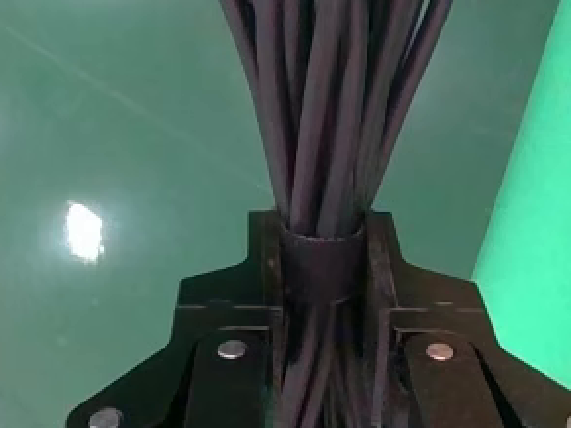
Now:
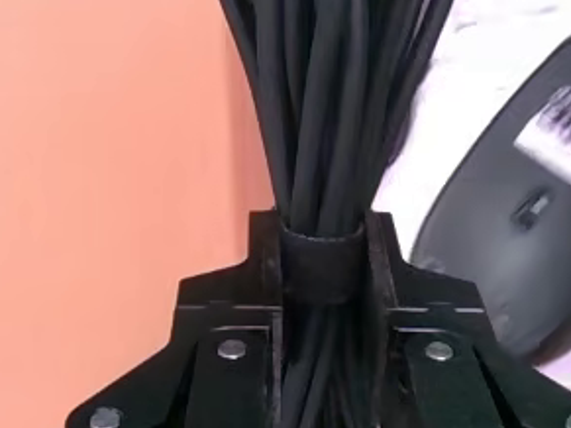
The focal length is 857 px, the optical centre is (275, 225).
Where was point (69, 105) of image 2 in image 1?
out of view
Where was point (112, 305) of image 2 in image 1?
out of view
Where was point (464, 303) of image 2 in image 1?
on the gripper
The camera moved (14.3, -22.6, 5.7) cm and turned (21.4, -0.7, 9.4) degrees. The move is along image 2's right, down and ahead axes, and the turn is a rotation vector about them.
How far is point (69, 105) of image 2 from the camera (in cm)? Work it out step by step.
Match in image 1: out of view, so can't triangulate
Estimated depth: about 33.6 cm
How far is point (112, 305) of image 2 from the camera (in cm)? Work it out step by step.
Match in image 1: out of view, so can't triangulate
Estimated depth: about 32.9 cm
